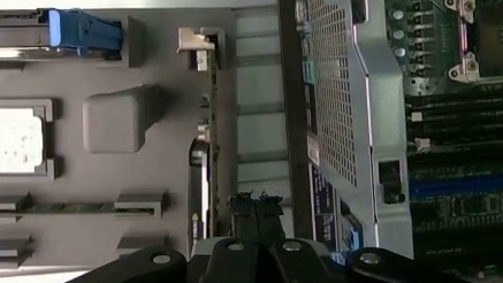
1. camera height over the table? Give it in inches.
About 14.4 inches.
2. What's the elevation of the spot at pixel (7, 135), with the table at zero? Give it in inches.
About 0.8 inches.
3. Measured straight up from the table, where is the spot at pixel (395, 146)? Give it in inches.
About 6.4 inches.
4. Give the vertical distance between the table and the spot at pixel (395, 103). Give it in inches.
About 6.4 inches.
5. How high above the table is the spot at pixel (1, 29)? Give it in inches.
About 6.0 inches.
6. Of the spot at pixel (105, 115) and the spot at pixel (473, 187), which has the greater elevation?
The spot at pixel (105, 115).
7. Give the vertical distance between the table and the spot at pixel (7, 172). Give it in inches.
About 0.7 inches.
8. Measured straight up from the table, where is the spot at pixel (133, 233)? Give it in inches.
About 0.0 inches.
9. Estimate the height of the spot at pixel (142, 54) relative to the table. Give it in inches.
About 0.0 inches.
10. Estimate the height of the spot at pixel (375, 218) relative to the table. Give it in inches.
About 6.3 inches.
